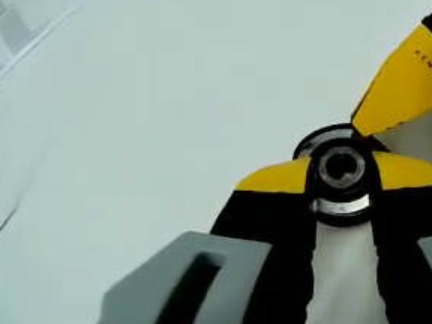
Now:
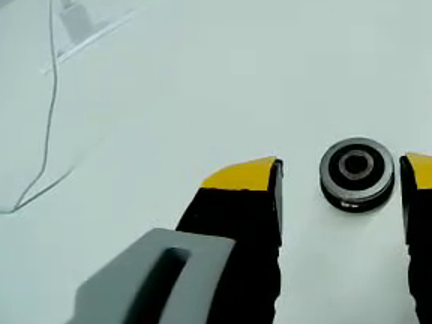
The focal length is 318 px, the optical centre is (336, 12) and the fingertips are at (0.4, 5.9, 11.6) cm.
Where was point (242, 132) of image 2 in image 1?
[188, 141]
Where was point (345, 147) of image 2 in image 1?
[326, 144]
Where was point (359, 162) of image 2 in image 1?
[346, 161]
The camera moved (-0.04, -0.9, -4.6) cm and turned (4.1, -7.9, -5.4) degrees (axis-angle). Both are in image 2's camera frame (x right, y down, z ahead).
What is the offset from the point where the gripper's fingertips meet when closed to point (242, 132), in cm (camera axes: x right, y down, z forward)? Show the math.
Match in image 1: (188, 141)
Lens distortion: too large to triangulate
Depth by eye ≈ 21.0 cm
Right of the camera ≈ -6.8 cm
Down from the camera ≈ 8.7 cm
From the fingertips = (right, down, depth) − fingertips = (-6.8, 8.7, 21.0) − (0.4, 5.9, 11.6) = (-7.2, 2.8, 9.4) cm
Would closing now pinch that exact spot? no
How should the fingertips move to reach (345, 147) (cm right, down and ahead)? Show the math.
Match in image 1: (326, 144)
Lens distortion: large, but it has little effect on this depth
Corrected for the turn = (326, 144) rotated by (-4.1, 7.9, 5.4) degrees = (356, 172)
Disparity in y = 172 − 147 = 25 px
Pixels from centre = 172 − 12 = 160 px
Depth = (focal length × move down − pixels from centre × move ahead) / disparity = (318 × (-0.9) − 160 × (-4.6)) / 25 = (-286.2 − (-736)) / 25 = 449.8 / 25 = 18.0 cm
Right of the camera ≈ 0.5 cm
Down from the camera ≈ 8.2 cm
From the fingertips = (right, down, depth) − fingertips = (0.5, 8.2, 18.0) − (0.4, 5.9, 11.6) = (0.1, 2.3, 6.4) cm
Would closing now pinch that exact spot? no
